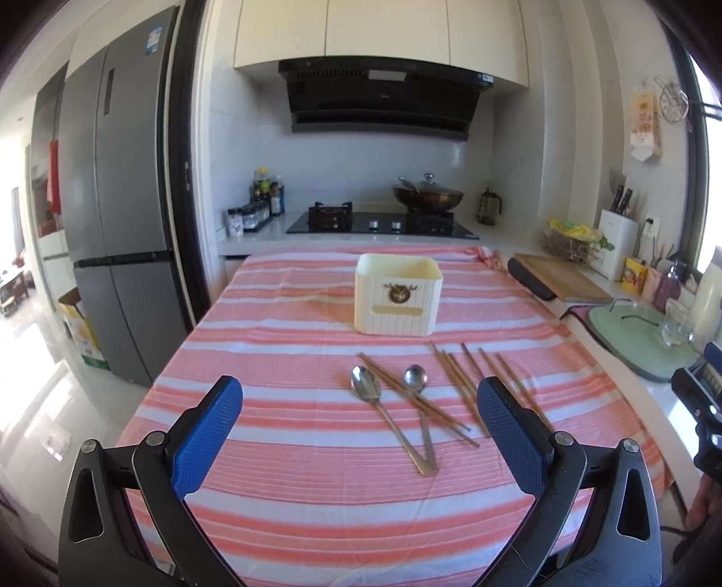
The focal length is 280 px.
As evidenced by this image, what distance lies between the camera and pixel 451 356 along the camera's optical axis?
1.578 ft

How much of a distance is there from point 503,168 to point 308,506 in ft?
4.959

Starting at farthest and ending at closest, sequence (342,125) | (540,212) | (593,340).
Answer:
(342,125)
(540,212)
(593,340)

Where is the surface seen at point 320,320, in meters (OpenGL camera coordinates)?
(-0.080, -0.045, -0.579)

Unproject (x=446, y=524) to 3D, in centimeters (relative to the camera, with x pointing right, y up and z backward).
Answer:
(9.4, -24.1, -21.4)

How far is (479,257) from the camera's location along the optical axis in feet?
2.982

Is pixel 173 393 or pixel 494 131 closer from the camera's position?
pixel 173 393

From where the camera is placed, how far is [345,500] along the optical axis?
249 mm

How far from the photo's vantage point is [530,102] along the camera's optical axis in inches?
31.70

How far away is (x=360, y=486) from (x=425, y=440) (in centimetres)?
10.8

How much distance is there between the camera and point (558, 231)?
0.862 m

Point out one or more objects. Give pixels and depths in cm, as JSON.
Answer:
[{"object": "cream utensil holder", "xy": [396, 294], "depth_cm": 49.6}, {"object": "spoons", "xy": [382, 407], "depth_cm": 38.1}]

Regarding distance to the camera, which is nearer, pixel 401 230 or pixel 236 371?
pixel 236 371

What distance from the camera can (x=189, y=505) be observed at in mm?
211

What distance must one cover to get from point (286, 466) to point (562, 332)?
0.634 metres

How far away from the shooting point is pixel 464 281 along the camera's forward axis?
2.525ft

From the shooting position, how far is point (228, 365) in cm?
44.1

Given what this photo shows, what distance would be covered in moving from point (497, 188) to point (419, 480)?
1.429 metres
